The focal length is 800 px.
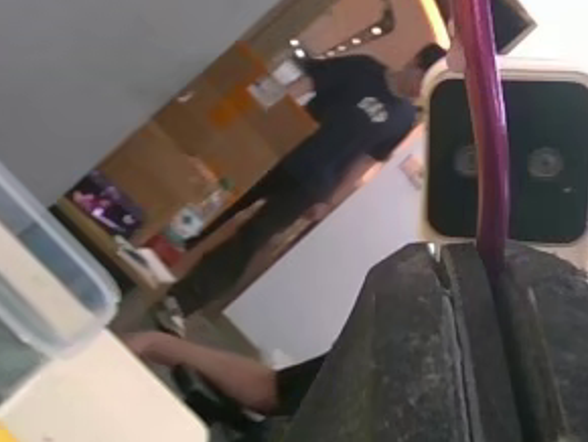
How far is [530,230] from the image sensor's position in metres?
0.20

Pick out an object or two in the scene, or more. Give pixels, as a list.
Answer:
- person (327, 153)

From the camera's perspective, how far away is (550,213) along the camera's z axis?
0.19 m

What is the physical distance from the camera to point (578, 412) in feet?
0.20

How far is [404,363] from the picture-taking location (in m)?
0.07

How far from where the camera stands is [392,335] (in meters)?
0.07

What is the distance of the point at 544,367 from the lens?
64 mm

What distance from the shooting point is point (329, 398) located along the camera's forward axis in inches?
2.62
